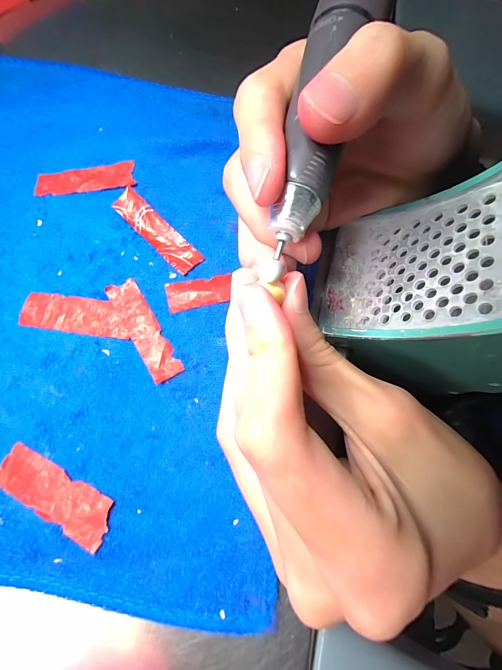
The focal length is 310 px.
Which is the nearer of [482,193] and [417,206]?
[482,193]

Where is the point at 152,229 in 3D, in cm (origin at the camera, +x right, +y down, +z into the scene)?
(-5.6, -6.0, 17.5)

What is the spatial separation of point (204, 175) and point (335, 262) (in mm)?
97

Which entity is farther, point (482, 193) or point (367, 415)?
point (482, 193)

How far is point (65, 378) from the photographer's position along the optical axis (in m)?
0.157

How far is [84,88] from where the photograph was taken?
206mm

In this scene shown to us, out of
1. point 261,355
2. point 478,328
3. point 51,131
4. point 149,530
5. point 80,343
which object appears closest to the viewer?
point 261,355

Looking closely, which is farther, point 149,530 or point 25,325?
point 25,325

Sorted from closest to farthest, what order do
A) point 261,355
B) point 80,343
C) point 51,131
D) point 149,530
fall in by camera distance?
point 261,355 → point 149,530 → point 80,343 → point 51,131

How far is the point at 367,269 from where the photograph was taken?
0.543 feet

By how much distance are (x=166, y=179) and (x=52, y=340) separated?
113 millimetres

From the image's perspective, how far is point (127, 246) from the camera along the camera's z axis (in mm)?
176

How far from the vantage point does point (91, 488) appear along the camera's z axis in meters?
0.142

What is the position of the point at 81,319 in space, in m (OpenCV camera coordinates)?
(-0.089, -0.008, 0.164)

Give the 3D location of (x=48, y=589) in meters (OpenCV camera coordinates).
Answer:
(-0.083, 0.105, 0.131)

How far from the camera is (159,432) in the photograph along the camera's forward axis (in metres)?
0.150

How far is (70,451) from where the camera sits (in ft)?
0.484

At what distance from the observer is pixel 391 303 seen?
0.482 ft

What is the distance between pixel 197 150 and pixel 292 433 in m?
0.183

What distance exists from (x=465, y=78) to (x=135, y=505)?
0.390 meters

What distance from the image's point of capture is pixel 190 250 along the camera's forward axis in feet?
0.570

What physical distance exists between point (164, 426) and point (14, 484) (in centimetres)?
6.9

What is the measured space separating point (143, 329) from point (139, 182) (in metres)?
0.093
